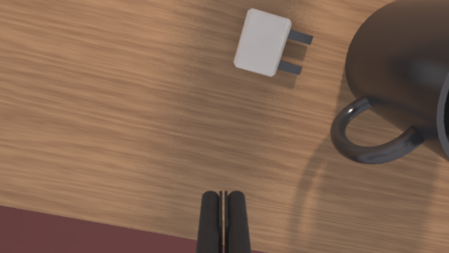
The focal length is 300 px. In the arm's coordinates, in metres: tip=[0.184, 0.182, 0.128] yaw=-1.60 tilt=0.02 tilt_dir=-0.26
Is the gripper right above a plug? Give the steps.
Plug: pixel (266, 44)
Going straight down, the gripper lands at: (222, 115)
Gap right in the picture ≈ 0.030 m
Gap up in the picture ≈ 0.056 m
Picture right, in the arm's axes = (cos(yaw), sin(yaw)) = (cos(-1.60), sin(-1.60)) = (-0.029, -1.000)
Picture up, in the arm's axes = (-sin(yaw), cos(yaw)) = (1.000, -0.029)
Move = gap right × picture right + gap up × picture up = 0.030 × (-0.029, -1.000) + 0.056 × (1.000, -0.029) = (0.055, -0.032) m
Goal = tip + move = (0.184, 0.182) + (0.055, -0.032) = (0.239, 0.150) m
Length of the move = √(0.055² + (-0.032)²) = 0.064 m
Lined up (within 0.02 m)? 0.064 ≥ 0.02, so no
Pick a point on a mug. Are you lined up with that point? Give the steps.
Mug: pixel (399, 80)
Going straight down, the gripper lands at: (222, 115)
Gap right in the picture ≈ 0.092 m
Gap up in the picture ≈ 0.044 m
Picture right, in the arm's axes = (cos(yaw), sin(yaw)) = (cos(-1.60), sin(-1.60)) = (-0.029, -1.000)
Picture up, in the arm's axes = (-sin(yaw), cos(yaw)) = (1.000, -0.029)
Move = gap right × picture right + gap up × picture up = 0.092 × (-0.029, -1.000) + 0.044 × (1.000, -0.029) = (0.041, -0.093) m
Goal = tip + move = (0.184, 0.182) + (0.041, -0.093) = (0.225, 0.089) m
Length of the move = √(0.041² + (-0.093)²) = 0.102 m
Lined up (within 0.02 m)? 0.102 ≥ 0.02, so no
